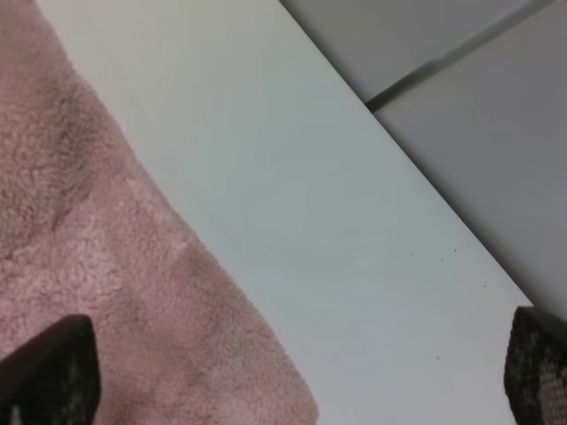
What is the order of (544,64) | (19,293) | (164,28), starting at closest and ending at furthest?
1. (19,293)
2. (544,64)
3. (164,28)

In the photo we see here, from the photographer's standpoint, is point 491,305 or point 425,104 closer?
point 425,104

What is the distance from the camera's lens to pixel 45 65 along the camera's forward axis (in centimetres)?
19.1

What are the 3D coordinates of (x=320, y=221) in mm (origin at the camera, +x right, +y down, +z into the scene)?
(16, 4, 249)

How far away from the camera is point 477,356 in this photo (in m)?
0.275

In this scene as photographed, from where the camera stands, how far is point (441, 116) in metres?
0.245

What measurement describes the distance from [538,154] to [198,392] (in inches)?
6.45

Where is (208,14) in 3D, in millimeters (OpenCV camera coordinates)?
(-34, -90, 245)

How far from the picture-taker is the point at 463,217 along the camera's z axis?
0.291 metres

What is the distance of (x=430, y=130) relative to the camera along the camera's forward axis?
25.7 cm

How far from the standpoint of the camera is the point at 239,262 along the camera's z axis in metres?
0.226

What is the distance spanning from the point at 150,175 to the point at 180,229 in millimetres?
30

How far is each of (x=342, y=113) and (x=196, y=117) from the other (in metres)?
0.076

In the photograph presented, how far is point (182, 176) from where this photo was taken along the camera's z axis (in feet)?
0.730

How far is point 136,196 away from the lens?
0.199 metres

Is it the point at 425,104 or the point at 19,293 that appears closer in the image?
the point at 19,293

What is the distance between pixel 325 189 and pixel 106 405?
0.433ft

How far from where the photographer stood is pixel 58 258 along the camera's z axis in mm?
181

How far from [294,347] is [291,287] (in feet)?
0.083

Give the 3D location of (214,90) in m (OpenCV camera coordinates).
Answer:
(-0.031, -0.054, 0.238)

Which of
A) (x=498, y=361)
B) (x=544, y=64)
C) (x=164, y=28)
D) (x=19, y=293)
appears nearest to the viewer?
(x=19, y=293)

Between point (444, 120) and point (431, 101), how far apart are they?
1.1cm

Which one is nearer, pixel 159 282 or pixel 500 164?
pixel 159 282
